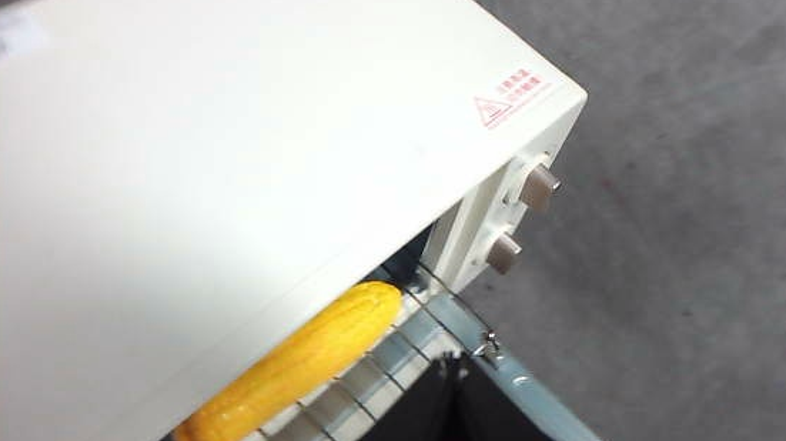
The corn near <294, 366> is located 8.7 inches from the end effector's fingertips.
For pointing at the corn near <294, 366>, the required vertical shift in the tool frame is down.
